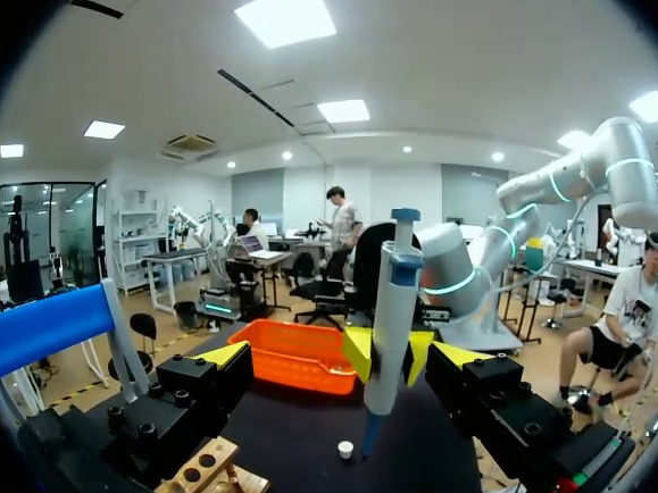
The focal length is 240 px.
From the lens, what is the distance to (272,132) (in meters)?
3.567

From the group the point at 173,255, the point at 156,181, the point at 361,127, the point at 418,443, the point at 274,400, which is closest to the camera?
the point at 418,443

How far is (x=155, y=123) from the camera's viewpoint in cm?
236.9

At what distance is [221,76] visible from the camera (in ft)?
5.879

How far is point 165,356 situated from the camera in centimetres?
163.0

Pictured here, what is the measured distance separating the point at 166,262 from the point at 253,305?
123.3 cm

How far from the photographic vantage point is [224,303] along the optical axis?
8.134ft

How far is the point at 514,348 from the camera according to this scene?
152.7 centimetres

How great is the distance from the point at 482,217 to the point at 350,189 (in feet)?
10.051

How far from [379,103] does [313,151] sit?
82.10 inches

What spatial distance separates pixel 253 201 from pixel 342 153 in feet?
8.851

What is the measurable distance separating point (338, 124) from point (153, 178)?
3.808m

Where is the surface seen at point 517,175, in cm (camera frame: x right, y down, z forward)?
(444.1, -175.5, 426.0)

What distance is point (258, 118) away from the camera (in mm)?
2992

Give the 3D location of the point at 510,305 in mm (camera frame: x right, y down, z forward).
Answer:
(2772, 869, 2844)

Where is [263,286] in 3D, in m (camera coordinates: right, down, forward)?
(-0.887, 0.537, 3.131)

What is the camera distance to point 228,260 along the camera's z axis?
2.352 m

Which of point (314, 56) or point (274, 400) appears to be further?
point (314, 56)

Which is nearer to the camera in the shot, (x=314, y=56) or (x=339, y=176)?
(x=314, y=56)

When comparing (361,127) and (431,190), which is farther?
(431,190)

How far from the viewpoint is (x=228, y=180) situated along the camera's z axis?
247.13 inches

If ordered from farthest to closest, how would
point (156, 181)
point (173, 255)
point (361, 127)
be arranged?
point (156, 181), point (361, 127), point (173, 255)

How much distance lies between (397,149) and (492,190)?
8.214 ft
